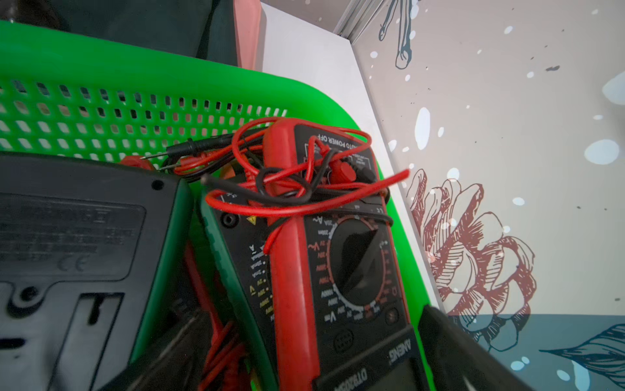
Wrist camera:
Aligning the claw with the multimeter seen at <346, 340> in the gripper's own frame takes 15 millimeters to the right and 15 millimeters down.
Seen from the camera, the multimeter seen at <346, 340> lies at a depth of 102 millimeters.
